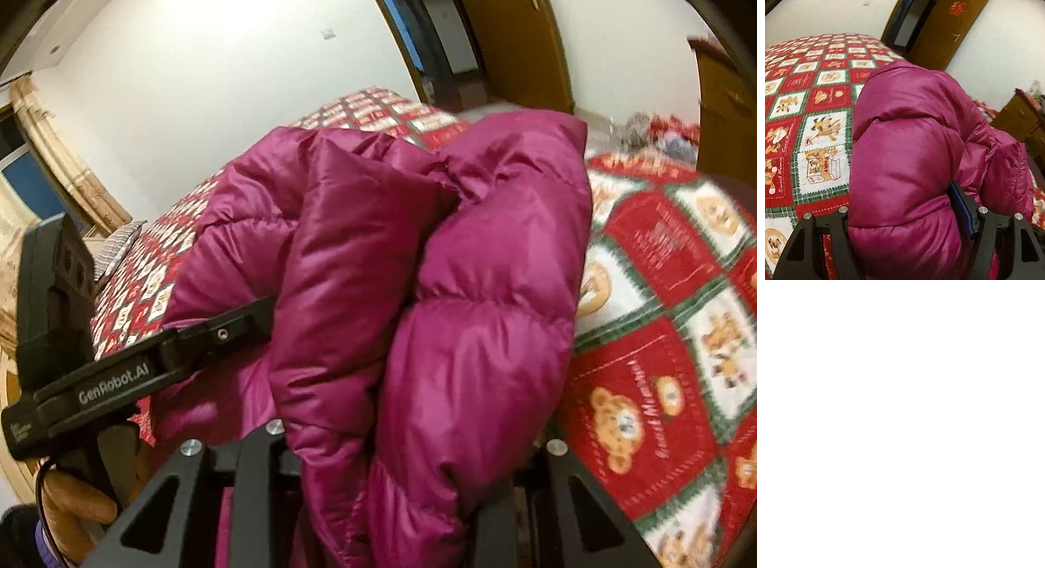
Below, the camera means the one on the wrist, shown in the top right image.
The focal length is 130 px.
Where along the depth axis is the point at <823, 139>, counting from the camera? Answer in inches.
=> 6.2
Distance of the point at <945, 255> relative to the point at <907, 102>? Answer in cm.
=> 10.4
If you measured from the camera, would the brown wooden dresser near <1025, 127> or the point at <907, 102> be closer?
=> point at <907, 102>
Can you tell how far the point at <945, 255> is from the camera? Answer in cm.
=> 5.7
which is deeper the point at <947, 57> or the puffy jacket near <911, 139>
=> point at <947, 57>
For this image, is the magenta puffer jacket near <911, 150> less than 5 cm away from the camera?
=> No
